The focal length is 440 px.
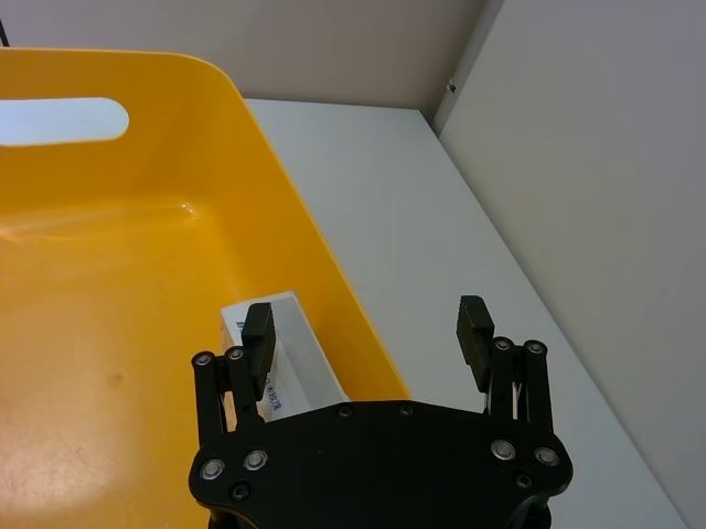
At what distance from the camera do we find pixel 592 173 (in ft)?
1.221

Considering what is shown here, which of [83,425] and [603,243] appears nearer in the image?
[83,425]

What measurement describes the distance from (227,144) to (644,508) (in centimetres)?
40.0

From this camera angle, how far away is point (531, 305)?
16.26 inches

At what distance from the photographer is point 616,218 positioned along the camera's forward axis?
0.357 metres

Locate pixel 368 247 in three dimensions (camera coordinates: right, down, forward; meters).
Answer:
(0.012, -0.014, 0.385)

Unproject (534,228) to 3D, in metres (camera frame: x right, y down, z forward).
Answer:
(0.179, -0.035, 0.431)

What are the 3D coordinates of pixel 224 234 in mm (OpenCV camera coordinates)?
(-97, -22, 323)

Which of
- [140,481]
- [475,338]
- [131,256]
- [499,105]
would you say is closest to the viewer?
[475,338]

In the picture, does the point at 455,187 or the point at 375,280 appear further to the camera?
the point at 455,187

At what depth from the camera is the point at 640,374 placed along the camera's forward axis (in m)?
0.347

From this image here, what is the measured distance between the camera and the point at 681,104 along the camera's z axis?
1.008ft

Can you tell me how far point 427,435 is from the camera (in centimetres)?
11.4

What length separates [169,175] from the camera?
319mm

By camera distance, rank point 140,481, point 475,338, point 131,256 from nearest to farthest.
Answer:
point 475,338 < point 140,481 < point 131,256

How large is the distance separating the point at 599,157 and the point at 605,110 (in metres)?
0.038

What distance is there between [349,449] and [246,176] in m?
0.207

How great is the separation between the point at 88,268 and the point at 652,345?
1.369 ft

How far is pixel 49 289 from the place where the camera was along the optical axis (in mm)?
267

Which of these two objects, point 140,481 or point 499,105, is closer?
point 140,481

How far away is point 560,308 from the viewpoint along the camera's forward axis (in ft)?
1.348

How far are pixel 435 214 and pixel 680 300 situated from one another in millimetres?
218

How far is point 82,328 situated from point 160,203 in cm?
11.1
